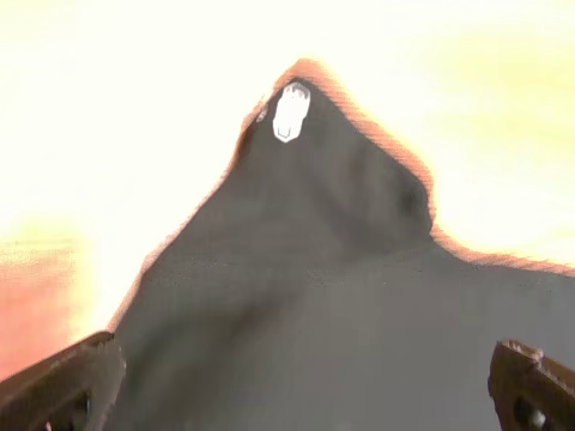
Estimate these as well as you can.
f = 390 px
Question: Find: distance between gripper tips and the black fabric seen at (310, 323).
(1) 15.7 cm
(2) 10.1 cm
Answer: 1

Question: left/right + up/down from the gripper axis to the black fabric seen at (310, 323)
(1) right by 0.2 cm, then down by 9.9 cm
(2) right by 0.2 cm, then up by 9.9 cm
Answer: 1

